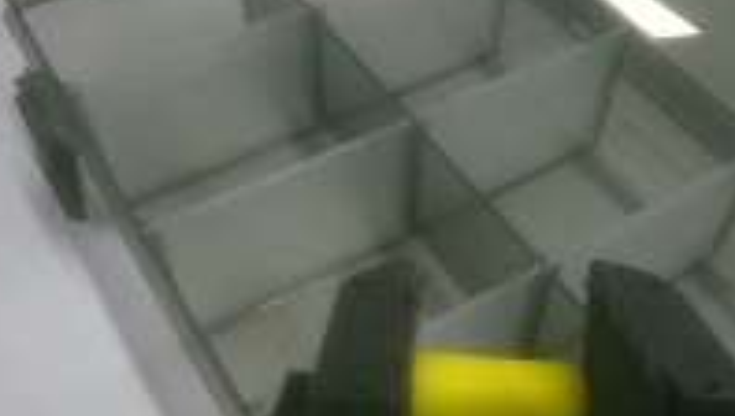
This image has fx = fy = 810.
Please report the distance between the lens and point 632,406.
0.080 metres
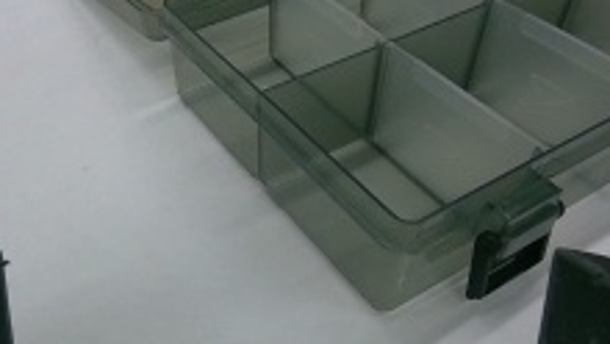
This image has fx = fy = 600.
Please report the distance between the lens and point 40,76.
0.253 metres
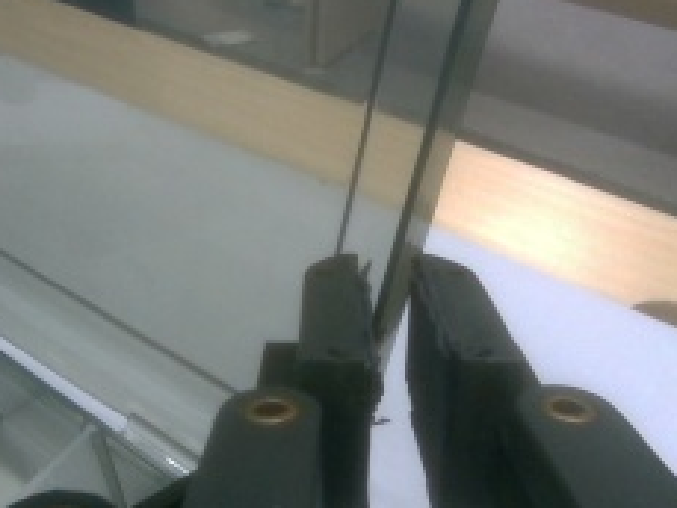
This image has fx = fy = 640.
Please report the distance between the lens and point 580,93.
1.784 metres
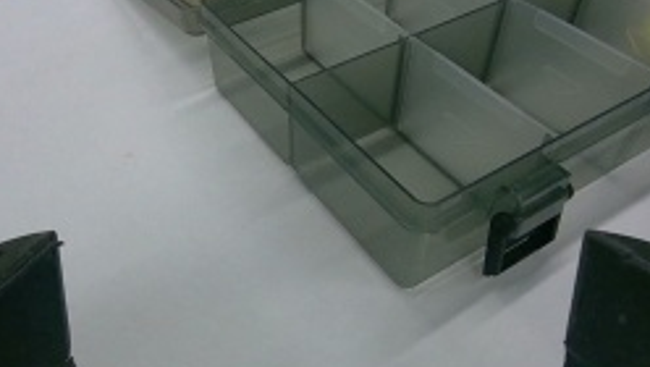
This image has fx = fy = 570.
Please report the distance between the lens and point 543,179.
0.164 metres
